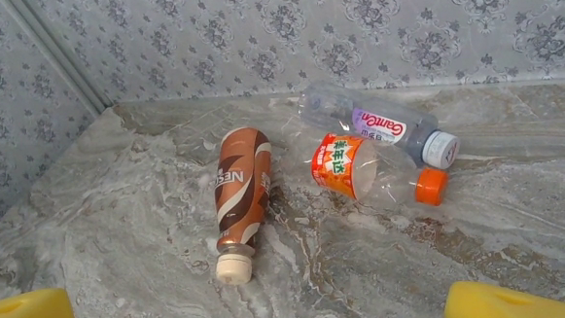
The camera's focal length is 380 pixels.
The orange cap at x=432, y=183 narrower than 4.9 centimeters?
Answer: yes
in the photo, does the purple-and-white label have to go down or up to get to the orange cap at x=432, y=183?
Answer: down
